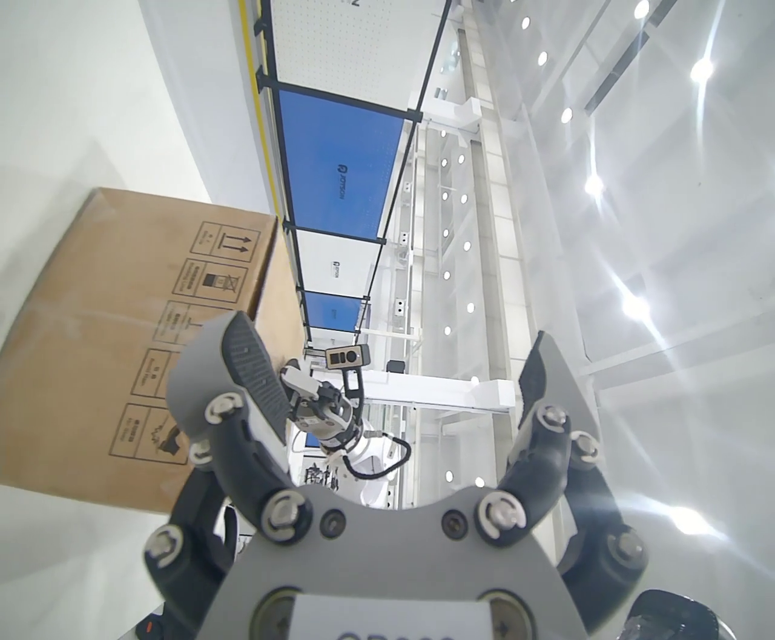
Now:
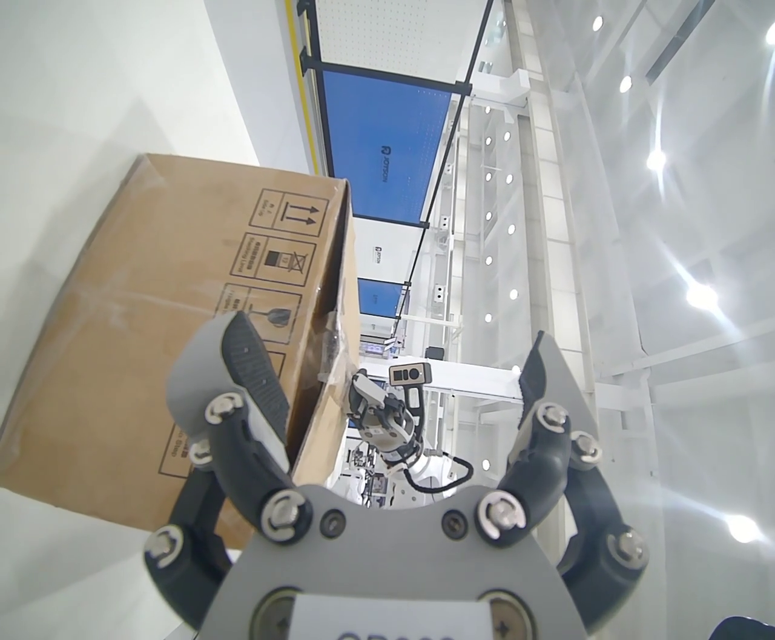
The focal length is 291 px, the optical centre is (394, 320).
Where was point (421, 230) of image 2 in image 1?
[378, 246]
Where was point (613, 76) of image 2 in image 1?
[556, 107]
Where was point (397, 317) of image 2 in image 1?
[357, 332]
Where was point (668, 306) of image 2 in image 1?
[607, 317]
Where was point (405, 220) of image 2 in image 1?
[362, 236]
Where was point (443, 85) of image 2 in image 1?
[396, 112]
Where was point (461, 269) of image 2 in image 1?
[420, 283]
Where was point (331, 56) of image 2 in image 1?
[287, 76]
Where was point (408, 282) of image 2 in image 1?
[367, 296]
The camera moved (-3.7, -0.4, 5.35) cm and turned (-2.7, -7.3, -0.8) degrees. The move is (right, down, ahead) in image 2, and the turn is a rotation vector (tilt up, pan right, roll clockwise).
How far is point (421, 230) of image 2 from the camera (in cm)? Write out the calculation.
Same point in image 1: (378, 246)
Lens distortion: small
Without the rotation = (378, 246) rotated by (2.7, 7.3, 0.8) degrees = (416, 231)
Disparity in x = 416 - 421 = -5 px, too small to triangulate
Estimated depth ~ 333.0 cm
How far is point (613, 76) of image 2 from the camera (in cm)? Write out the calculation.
Same point in image 1: (556, 107)
Lens distortion: too large to triangulate
Estimated depth ~ 481.4 cm
